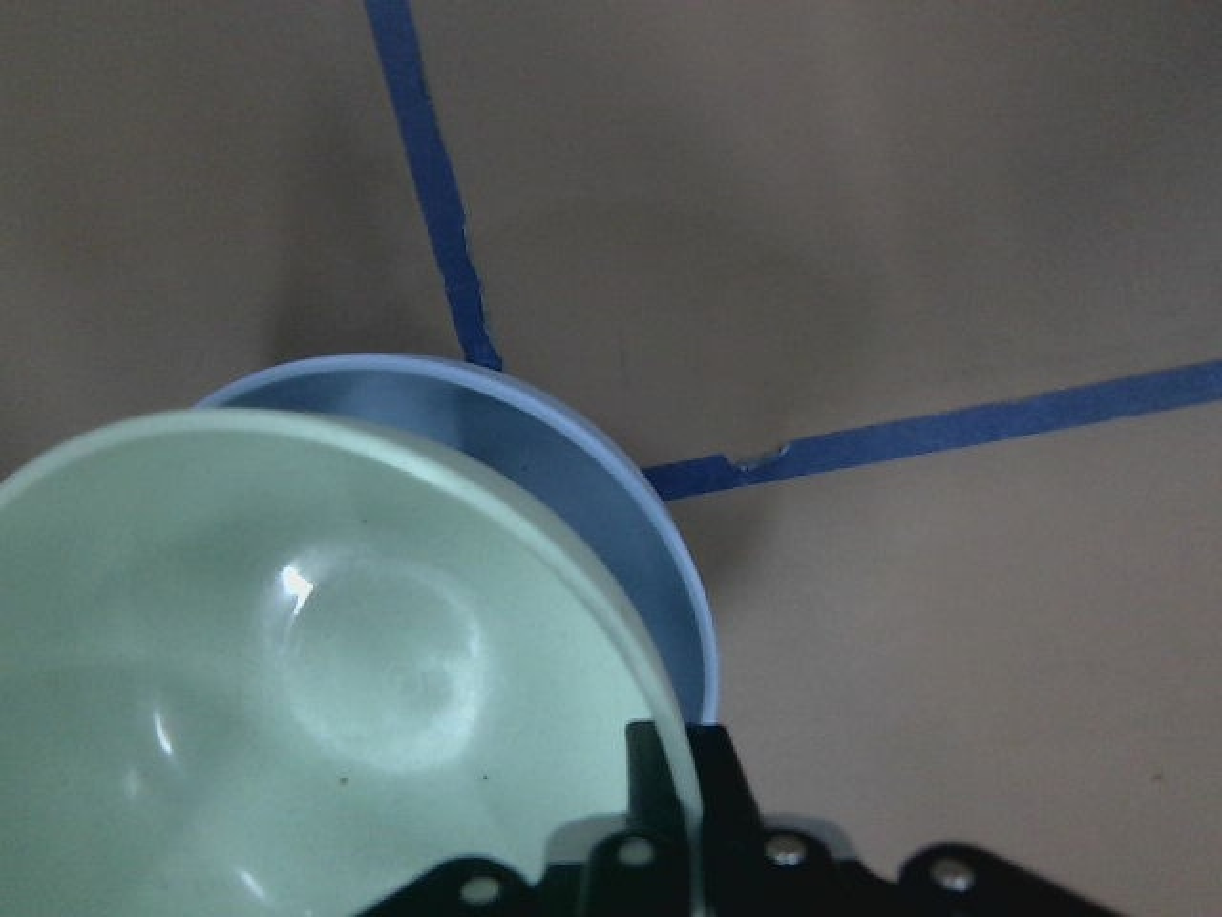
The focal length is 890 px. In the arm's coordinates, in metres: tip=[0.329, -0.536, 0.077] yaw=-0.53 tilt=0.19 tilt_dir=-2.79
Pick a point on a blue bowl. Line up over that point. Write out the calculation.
Blue bowl: pixel (642, 524)
Spot straight below the gripper: (695, 591)
Gap right in the image: about -0.013 m
Gap up in the image: about 0.026 m
Image right, in the arm's axes = (cos(yaw), sin(yaw)) = (cos(-0.53), sin(-0.53)) = (0.863, -0.506)
Image up, in the arm's axes = (-sin(yaw), cos(yaw)) = (0.506, 0.863)
Move = gap right * image right + gap up * image up = -0.013 * (0.863, -0.506) + 0.026 * (0.506, 0.863) = (0.002, 0.029) m
Goal = tip + move = (0.329, -0.536) + (0.002, 0.029) = (0.331, -0.507) m
Distance to move = sqrt(0.002^2 + 0.029^2) = 0.029 m
Lined up to begin with (within 0.02 m)? 0.029 >= 0.02, so no
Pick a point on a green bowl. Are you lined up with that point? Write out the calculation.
Green bowl: pixel (325, 669)
Spot straight below the gripper: (695, 591)
Gap right in the image: about -0.082 m
Gap up in the image: about 0.000 m
Image right, in the arm's axes = (cos(yaw), sin(yaw)) = (cos(-0.53), sin(-0.53)) = (0.863, -0.506)
Image up, in the arm's axes = (-sin(yaw), cos(yaw)) = (0.506, 0.863)
Move = gap right * image right + gap up * image up = -0.082 * (0.863, -0.506) + 0.000 * (0.506, 0.863) = (-0.071, 0.041) m
Goal = tip + move = (0.329, -0.536) + (-0.071, 0.041) = (0.258, -0.495) m
Distance to move = sqrt((-0.071)^2 + 0.041^2) = 0.082 m
Lined up (within 0.02 m)? 0.082 >= 0.02, so no
